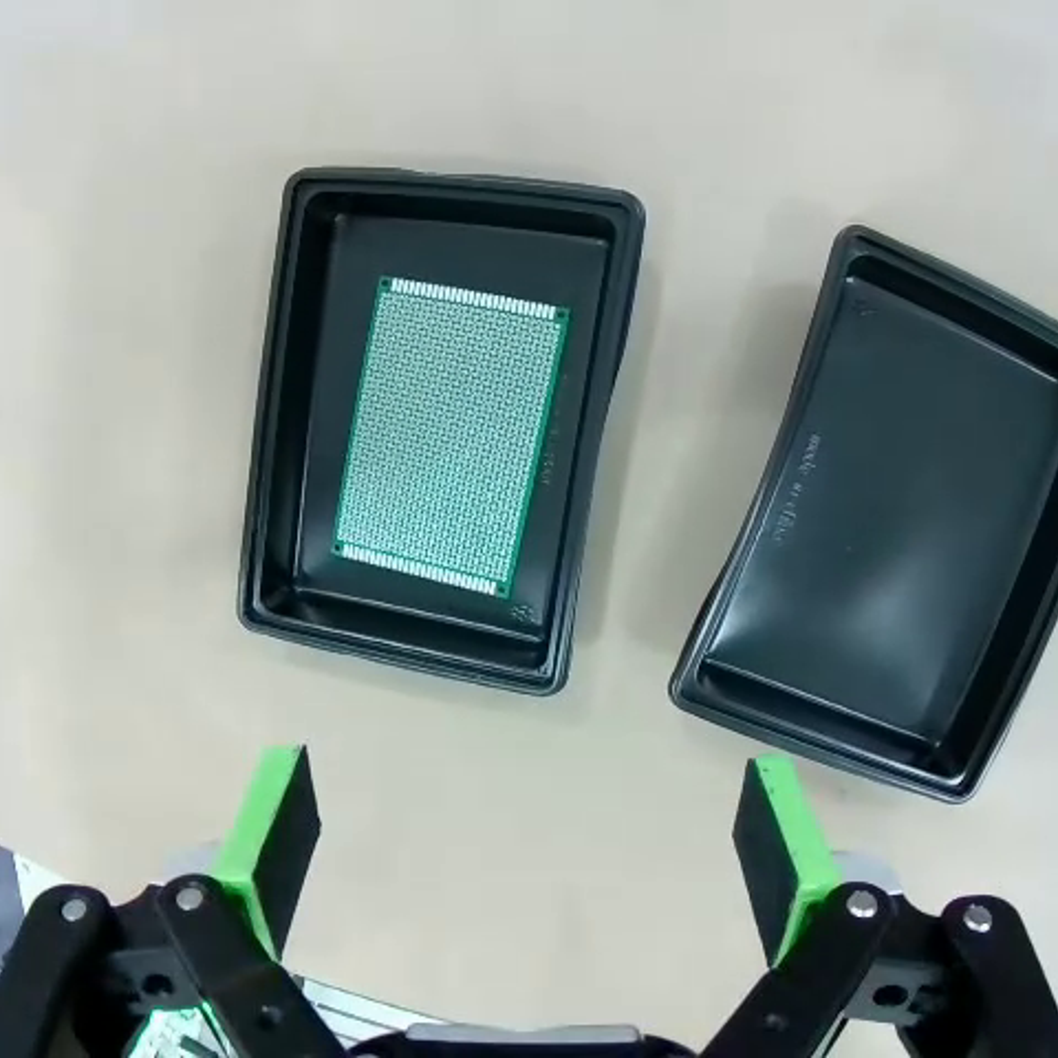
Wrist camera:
> What depth does the camera see the tray at? Use a full sentence.
The tray has a depth from the camera of 32.2 cm.
> Give the true size of the tray along its longest axis. Use a full sentence.
The longest measurement of the tray is around 18.9 cm.
